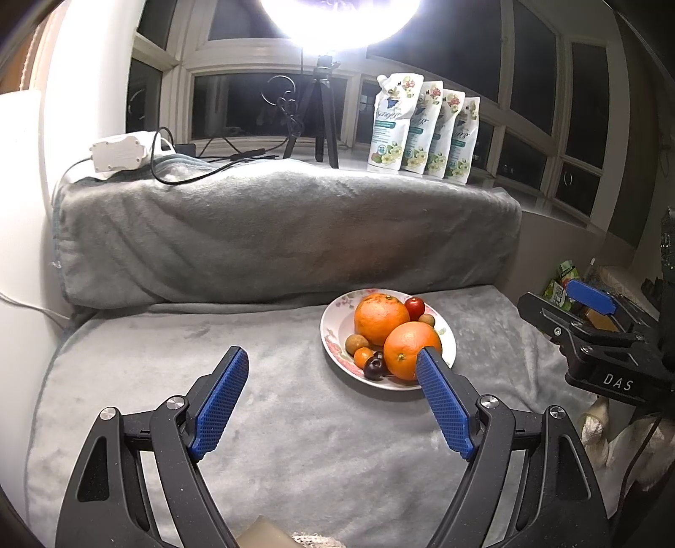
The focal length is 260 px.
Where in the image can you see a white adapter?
(121,151)

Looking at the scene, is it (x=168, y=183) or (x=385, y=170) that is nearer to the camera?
(x=168, y=183)

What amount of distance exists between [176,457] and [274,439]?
0.195 m

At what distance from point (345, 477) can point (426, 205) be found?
0.362 meters

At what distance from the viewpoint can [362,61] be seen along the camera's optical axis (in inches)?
30.87

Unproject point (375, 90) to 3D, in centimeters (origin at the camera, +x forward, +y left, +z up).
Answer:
(90.2, -18.6, 82.9)

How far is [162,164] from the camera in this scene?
0.838ft

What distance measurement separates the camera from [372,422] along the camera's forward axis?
0.240m

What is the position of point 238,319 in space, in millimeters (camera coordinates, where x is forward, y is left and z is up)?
(348, 134, -56)

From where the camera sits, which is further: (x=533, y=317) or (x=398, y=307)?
(x=398, y=307)

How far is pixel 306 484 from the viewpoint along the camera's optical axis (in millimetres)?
176

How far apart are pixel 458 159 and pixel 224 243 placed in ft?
1.794

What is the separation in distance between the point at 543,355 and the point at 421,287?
10.27 inches

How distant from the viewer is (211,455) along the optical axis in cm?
18.4

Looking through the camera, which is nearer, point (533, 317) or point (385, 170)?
point (533, 317)

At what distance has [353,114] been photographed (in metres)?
0.922

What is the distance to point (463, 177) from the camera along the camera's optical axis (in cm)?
53.6

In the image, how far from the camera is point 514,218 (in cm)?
41.7
